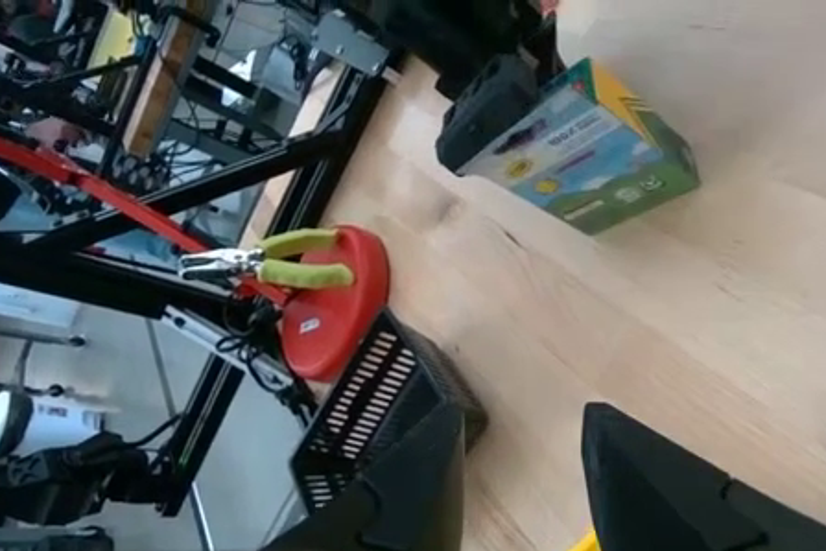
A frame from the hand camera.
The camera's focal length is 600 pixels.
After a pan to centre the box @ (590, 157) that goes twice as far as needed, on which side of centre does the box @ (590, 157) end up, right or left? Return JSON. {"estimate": "left"}
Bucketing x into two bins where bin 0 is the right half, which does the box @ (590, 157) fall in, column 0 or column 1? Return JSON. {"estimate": "column 0"}
